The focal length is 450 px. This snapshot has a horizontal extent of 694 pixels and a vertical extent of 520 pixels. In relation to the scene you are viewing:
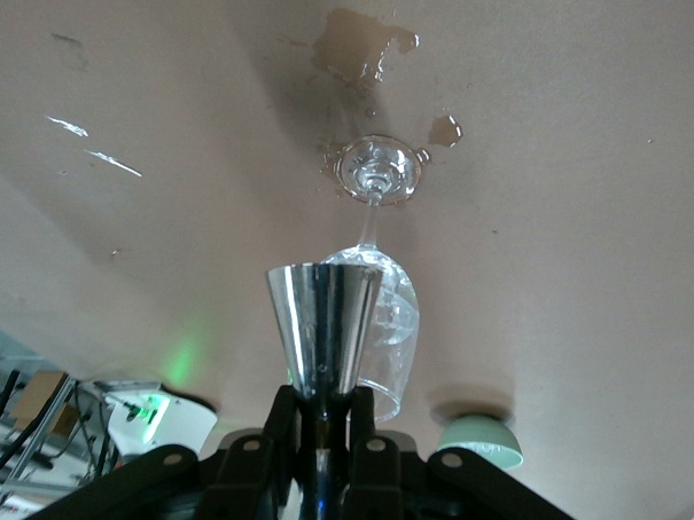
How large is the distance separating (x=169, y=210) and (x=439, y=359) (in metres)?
0.381

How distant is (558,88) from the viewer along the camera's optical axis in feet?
0.945

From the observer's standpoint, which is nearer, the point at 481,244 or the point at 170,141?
the point at 170,141

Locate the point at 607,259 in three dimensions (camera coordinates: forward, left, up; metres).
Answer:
(0.400, -0.238, 0.001)

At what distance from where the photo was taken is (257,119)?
34.3 cm

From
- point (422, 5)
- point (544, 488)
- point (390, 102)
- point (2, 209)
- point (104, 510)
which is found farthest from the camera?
point (544, 488)

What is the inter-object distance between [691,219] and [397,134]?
0.248 metres

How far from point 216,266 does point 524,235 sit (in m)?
0.325

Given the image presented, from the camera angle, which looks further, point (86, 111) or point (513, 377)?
point (513, 377)

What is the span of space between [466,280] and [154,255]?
34.4 centimetres

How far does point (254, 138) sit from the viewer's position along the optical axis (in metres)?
0.357

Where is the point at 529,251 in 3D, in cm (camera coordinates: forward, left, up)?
(40.8, -16.9, 0.8)

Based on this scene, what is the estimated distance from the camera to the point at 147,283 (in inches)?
21.69

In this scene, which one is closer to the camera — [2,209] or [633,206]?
[633,206]

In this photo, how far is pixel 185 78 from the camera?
1.063ft

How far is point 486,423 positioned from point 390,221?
43.7 cm

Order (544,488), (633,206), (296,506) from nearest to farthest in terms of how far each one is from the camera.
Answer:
(296,506), (633,206), (544,488)

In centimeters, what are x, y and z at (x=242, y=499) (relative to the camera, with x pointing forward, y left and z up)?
(9.0, 2.1, -4.9)

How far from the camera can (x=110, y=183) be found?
0.422 m

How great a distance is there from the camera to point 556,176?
34.1 cm

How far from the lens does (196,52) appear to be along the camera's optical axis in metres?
0.307

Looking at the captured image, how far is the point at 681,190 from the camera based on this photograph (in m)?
0.333

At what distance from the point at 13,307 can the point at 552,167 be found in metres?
0.735
